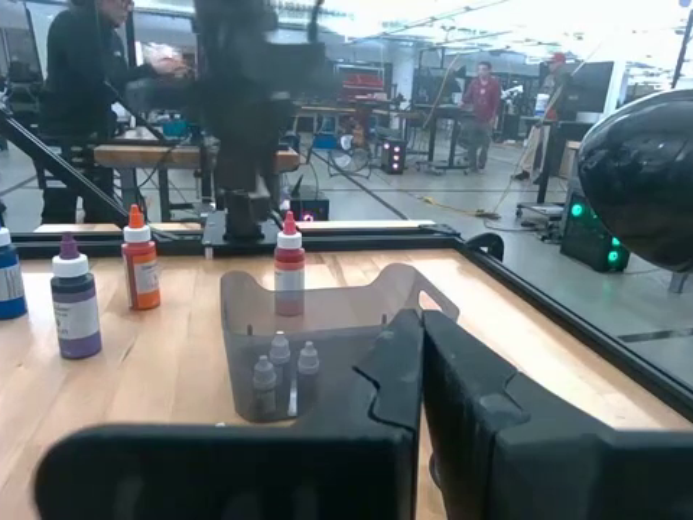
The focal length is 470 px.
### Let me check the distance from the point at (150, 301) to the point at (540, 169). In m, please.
Roughly 4.138 meters

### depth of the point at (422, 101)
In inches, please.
Roughly 178.7 inches

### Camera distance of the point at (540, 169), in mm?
Roughly 4099 millimeters

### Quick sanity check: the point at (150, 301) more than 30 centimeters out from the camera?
Yes

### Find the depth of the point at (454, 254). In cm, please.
Roughly 81.0 centimeters

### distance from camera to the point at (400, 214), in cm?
Roughly 363.4 centimeters

